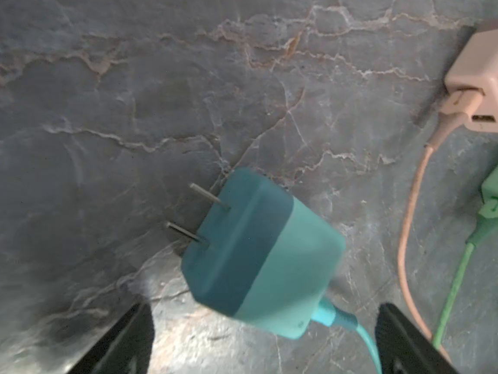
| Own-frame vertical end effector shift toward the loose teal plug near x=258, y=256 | up |
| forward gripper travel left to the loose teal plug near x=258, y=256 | 0.7 cm |
